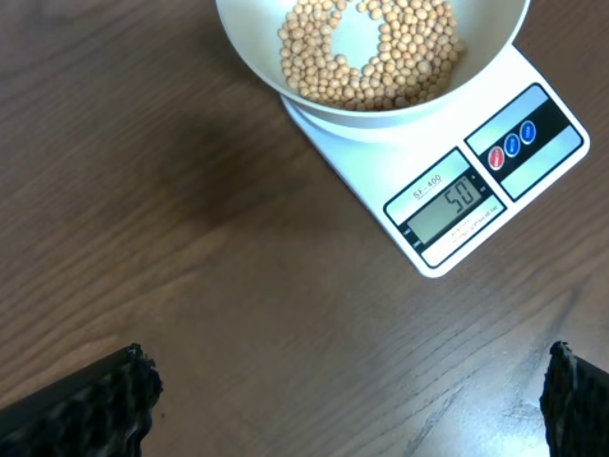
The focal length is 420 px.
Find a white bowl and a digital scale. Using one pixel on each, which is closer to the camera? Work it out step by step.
White bowl: at (257, 44), depth ≈ 24.6 cm
Digital scale: at (444, 172), depth ≈ 28.6 cm
Compare the depths: 24.6 < 28.6
Closer: white bowl
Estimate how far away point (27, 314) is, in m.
0.301
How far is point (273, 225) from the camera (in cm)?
30.6
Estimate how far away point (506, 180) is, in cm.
28.9
